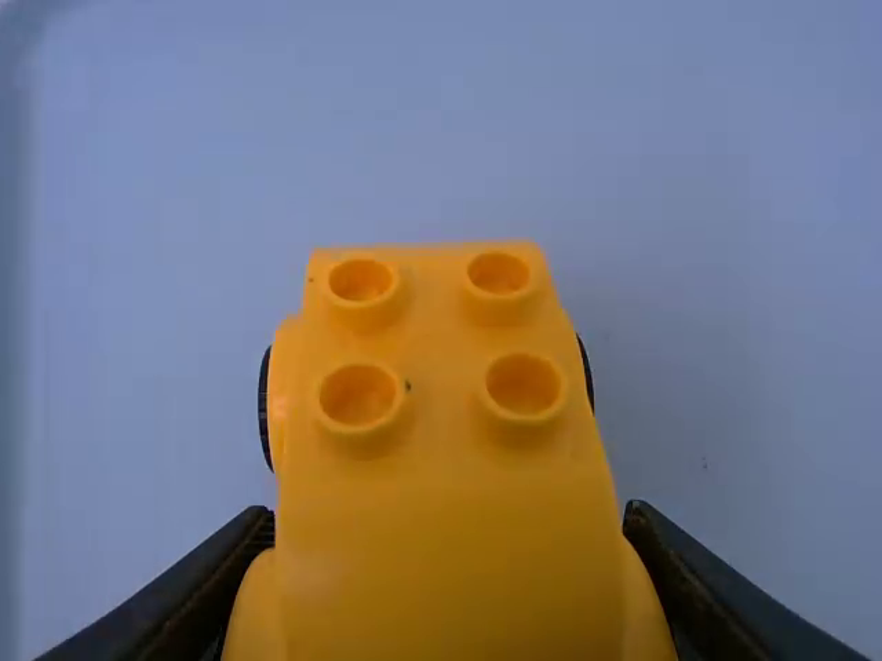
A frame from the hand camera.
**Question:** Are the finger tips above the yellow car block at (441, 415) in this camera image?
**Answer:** no

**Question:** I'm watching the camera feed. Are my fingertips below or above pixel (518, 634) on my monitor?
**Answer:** above

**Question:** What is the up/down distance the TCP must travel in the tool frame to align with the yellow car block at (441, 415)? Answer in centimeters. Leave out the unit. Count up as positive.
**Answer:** +4

